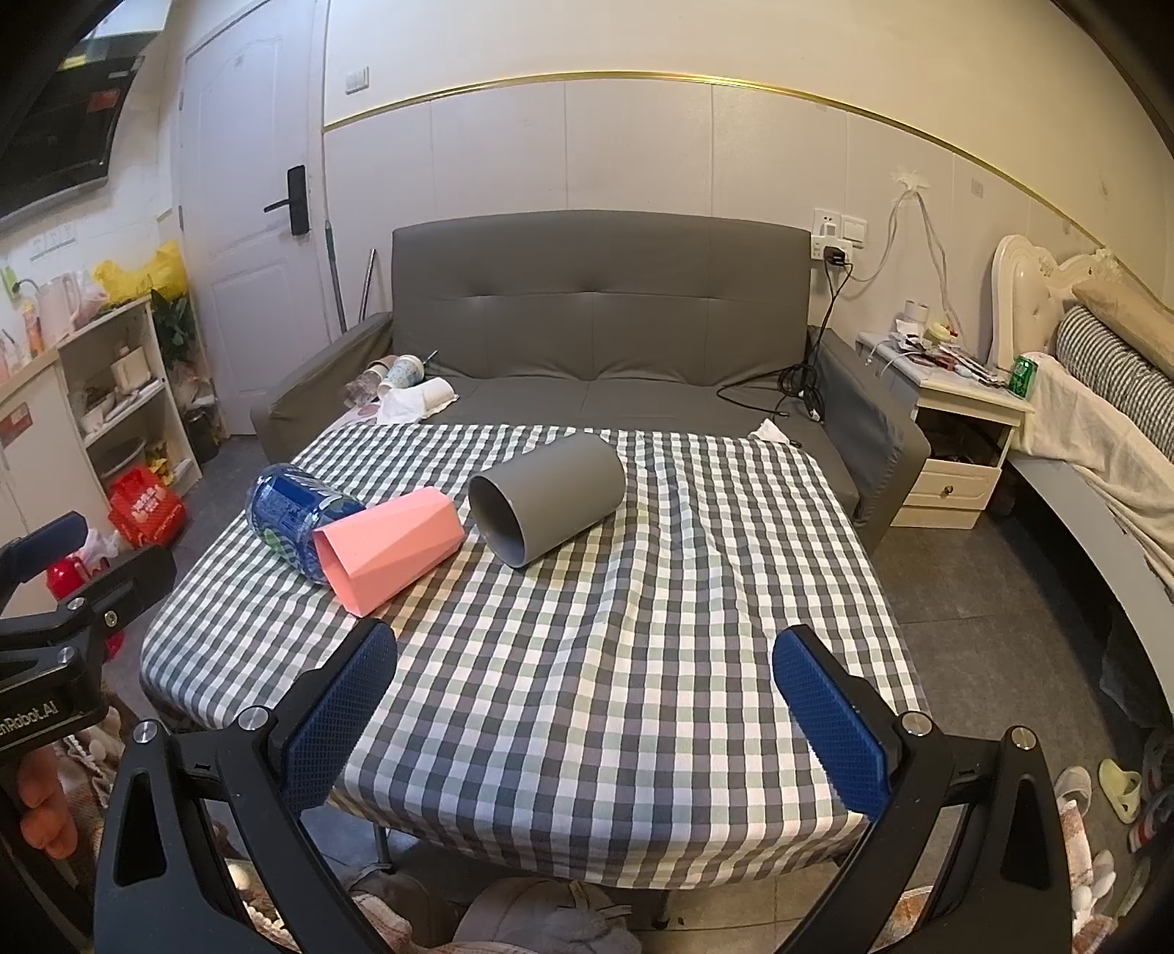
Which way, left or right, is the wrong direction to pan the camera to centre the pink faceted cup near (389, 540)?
right

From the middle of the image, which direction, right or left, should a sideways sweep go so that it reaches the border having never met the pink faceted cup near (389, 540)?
right

